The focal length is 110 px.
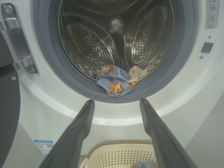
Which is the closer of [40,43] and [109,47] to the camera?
[40,43]

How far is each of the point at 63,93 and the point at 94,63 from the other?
35.6 centimetres

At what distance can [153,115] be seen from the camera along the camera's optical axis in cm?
8.2

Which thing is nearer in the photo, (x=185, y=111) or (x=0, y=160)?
(x=0, y=160)

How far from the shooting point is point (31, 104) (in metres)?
0.317

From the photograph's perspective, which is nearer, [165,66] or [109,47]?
[165,66]

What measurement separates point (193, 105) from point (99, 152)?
1.133ft

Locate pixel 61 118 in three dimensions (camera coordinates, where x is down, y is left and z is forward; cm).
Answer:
(10.3, 15.0, 34.5)

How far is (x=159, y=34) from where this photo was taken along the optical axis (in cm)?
56.4

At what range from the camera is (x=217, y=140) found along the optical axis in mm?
530

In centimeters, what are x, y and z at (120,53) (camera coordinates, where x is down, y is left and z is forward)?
(-16.4, -4.8, 61.4)

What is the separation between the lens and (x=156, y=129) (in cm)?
7.2

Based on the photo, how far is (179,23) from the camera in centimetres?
23.7

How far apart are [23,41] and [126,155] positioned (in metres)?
0.470

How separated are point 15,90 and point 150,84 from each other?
1.012 ft

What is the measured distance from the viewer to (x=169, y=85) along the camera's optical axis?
11.90 inches

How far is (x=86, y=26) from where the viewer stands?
56.4 cm
